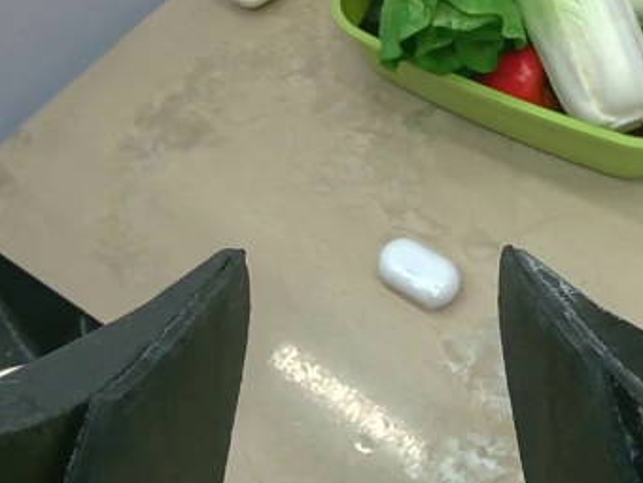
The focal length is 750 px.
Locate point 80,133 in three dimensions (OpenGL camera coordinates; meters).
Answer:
(-0.236, 0.107, -0.743)

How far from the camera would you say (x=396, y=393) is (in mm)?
542

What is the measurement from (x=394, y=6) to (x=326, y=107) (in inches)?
6.61

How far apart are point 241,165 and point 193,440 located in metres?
0.579

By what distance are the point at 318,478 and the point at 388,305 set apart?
0.441ft

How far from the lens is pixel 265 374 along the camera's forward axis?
0.572m

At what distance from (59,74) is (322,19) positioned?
0.294 meters

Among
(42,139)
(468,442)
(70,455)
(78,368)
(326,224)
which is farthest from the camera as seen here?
(42,139)

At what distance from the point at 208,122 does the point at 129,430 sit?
0.652 meters

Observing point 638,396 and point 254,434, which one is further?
point 254,434

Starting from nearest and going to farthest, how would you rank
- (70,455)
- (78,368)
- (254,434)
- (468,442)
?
(70,455) → (78,368) → (468,442) → (254,434)

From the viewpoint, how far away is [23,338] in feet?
0.577

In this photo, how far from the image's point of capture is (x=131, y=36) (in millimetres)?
803

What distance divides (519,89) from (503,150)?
7.1 cm

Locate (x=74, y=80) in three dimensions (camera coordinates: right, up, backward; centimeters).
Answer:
(-26.0, 17.0, -79.2)

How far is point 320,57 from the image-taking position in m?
0.725

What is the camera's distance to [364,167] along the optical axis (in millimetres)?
648

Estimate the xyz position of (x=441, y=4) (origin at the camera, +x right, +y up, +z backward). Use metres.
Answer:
(0.086, 0.169, -0.515)

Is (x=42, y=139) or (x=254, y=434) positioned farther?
(x=42, y=139)

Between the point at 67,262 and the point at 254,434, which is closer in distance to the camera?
the point at 254,434

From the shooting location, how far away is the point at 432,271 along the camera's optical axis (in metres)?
0.556

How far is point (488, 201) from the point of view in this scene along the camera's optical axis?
0.603 m

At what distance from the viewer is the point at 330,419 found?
54.3cm
